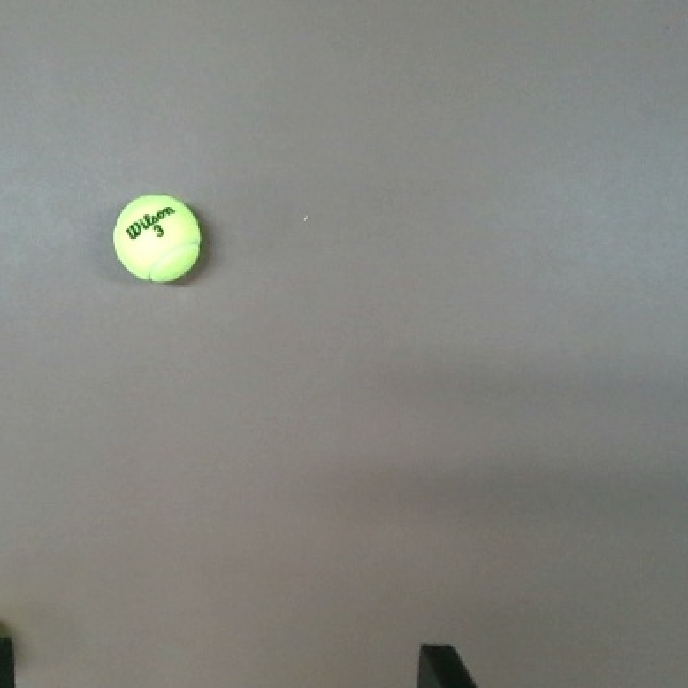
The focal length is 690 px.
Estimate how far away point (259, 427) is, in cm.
61.3
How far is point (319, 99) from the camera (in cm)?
55.9
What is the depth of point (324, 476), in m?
0.622
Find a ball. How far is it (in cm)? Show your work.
Pixel: (158, 229)
Endpoints: (157, 195), (157, 282)
Size in the image = 282 - 195 = 87 px
True size ~ 6.6 cm
Depth = focal length * true size / size in the image = 690 * 6.6 / 87 = 52.3 cm
